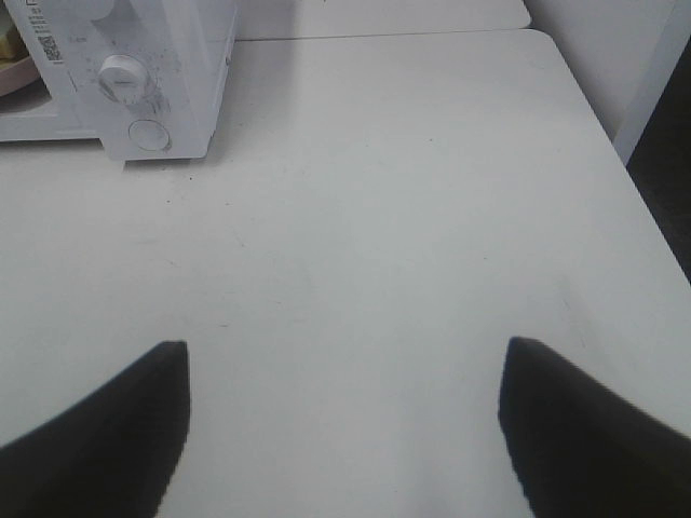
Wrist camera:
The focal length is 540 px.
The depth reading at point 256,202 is 50 cm.
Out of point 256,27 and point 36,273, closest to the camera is point 36,273.
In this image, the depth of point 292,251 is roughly 46 cm.
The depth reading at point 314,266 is 45 cm.
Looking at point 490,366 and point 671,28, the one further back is point 671,28.
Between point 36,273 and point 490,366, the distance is 37 cm.
